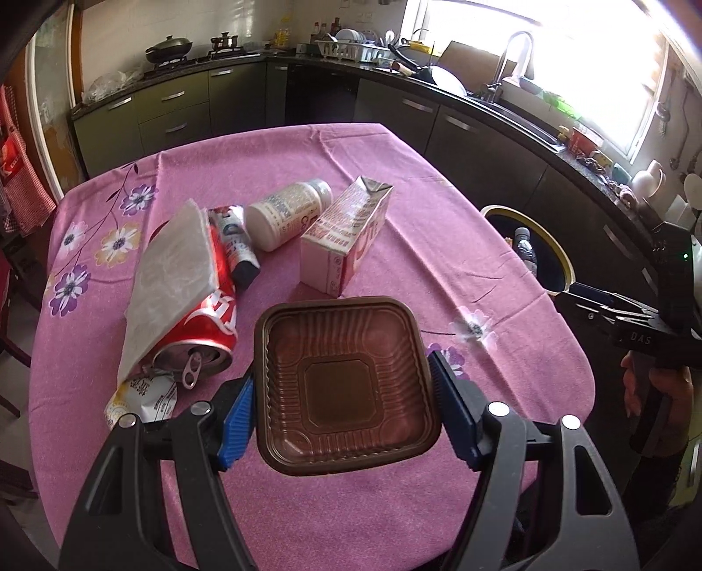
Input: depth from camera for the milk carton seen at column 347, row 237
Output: about 199 millimeters
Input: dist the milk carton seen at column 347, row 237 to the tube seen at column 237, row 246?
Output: about 90 millimeters
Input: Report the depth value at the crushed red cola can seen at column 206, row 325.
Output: about 137 millimeters
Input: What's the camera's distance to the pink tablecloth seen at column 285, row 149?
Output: about 383 millimeters
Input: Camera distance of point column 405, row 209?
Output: about 325 millimeters
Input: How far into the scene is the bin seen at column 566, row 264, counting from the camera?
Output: about 417 millimeters
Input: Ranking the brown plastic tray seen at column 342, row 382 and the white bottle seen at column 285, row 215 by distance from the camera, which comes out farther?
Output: the white bottle
